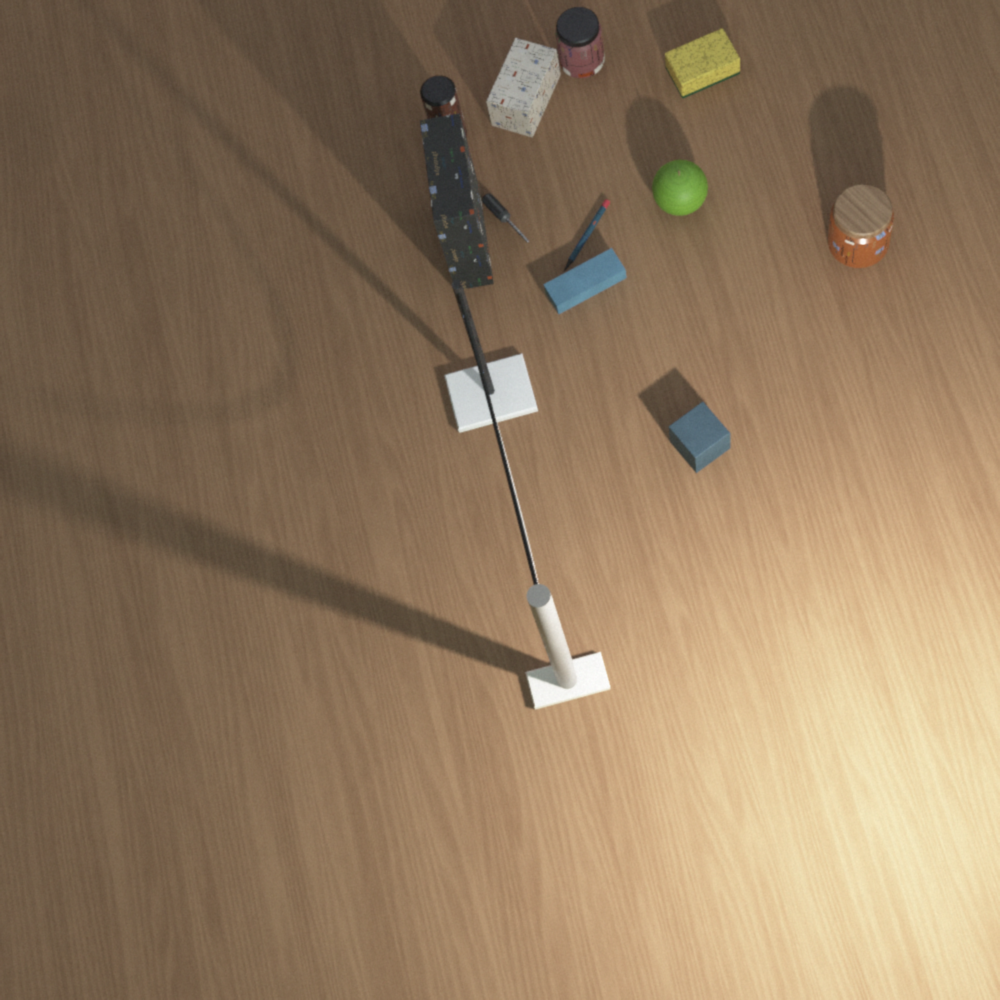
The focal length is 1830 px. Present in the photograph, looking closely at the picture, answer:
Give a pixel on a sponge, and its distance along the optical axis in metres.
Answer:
(702,63), 2.770 metres

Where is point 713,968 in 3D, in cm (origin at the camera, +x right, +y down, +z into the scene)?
(27.4, 60.2, 235.8)

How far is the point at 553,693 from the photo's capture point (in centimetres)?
249.2

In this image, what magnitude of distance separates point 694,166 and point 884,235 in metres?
0.30

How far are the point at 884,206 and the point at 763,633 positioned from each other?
0.63 metres

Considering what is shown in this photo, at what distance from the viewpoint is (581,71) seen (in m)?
2.81

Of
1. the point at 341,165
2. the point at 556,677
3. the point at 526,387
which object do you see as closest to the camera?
the point at 556,677

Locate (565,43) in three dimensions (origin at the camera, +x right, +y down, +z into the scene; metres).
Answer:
(0.098, -0.686, 2.755)

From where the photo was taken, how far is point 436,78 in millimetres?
2708

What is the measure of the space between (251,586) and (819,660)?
0.80 meters

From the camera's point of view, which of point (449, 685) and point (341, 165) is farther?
point (341, 165)

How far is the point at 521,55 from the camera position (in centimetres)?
277.8

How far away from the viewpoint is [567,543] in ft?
8.46

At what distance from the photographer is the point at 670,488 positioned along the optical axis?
2588 mm

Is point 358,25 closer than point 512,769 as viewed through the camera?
No

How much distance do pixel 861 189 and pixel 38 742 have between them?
1.40 meters

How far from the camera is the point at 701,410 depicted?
2.56 meters

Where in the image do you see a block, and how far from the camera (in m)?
(585,281), 2.683 m

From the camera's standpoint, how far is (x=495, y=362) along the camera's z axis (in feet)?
8.76
